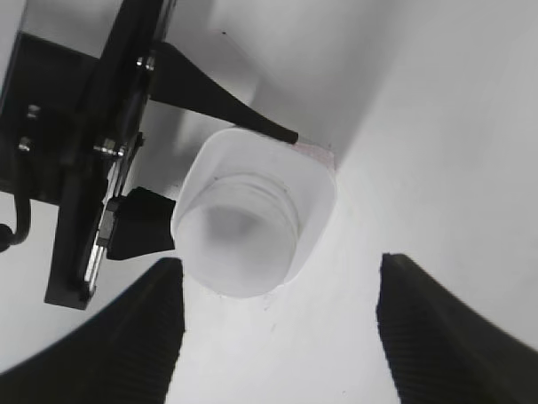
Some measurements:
* **sideways offset of the cap near [239, 242] from fingertips (centimeters; count right as positive):** -1.2
* **the cap near [239, 242] vertical offset from gripper line, gripper frame (centimeters; positive means down):** -0.9
* **the cap near [239, 242] forward separation from fingertips along the tool axis (centimeters):** 1.0
